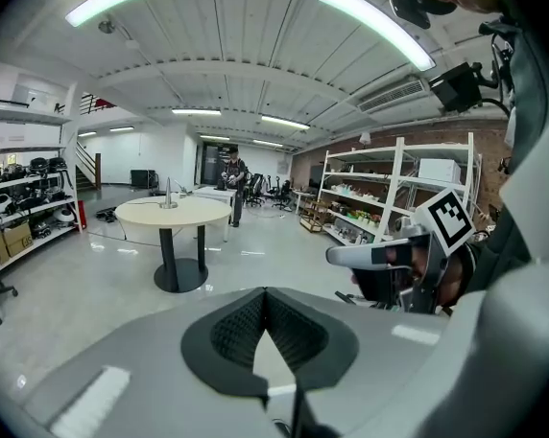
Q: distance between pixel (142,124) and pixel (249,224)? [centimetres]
~573.9 cm.
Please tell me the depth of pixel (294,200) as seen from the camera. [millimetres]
~5562 mm.
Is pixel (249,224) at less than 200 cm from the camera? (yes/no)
No.
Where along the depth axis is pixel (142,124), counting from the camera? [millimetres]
~3571 mm.
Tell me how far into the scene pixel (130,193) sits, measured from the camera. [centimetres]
~316.8 cm.
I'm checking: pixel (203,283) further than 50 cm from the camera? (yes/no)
Yes.
